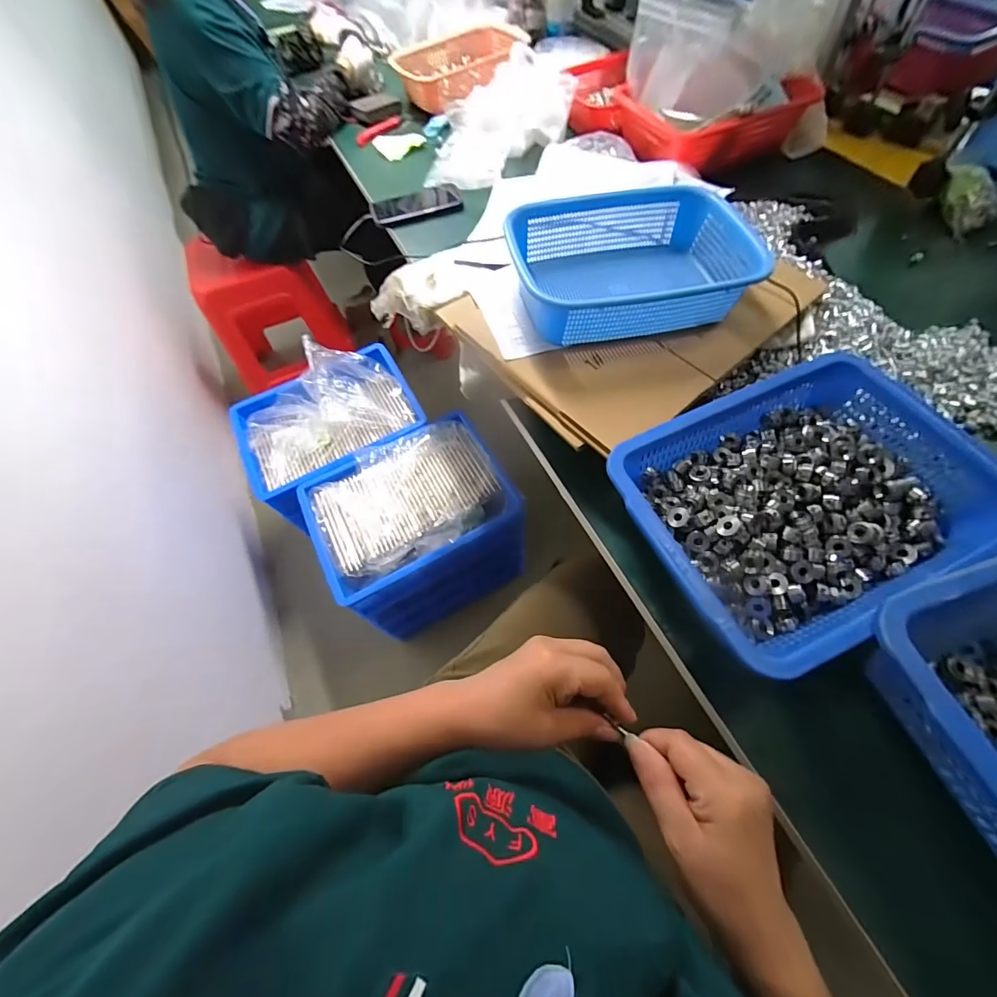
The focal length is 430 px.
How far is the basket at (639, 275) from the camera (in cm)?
53.6
